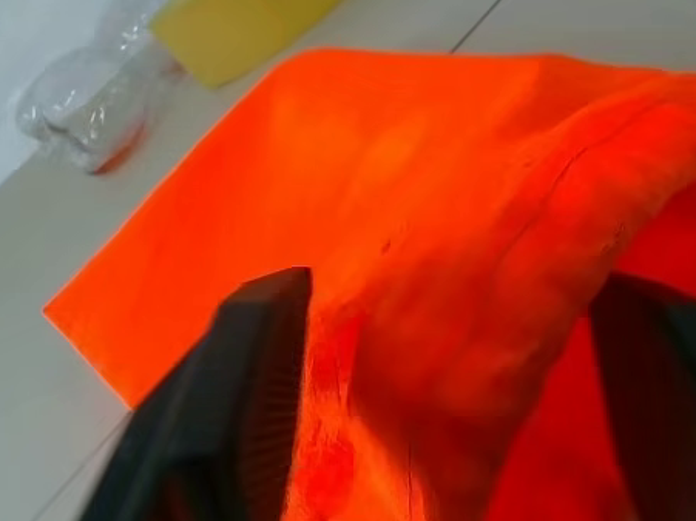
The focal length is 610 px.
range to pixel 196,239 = 23 cm
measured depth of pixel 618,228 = 8 cm
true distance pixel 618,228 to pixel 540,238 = 1 cm
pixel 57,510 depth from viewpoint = 21 cm
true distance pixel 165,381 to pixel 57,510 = 17 cm
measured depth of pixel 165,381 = 7 cm
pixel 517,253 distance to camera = 9 cm
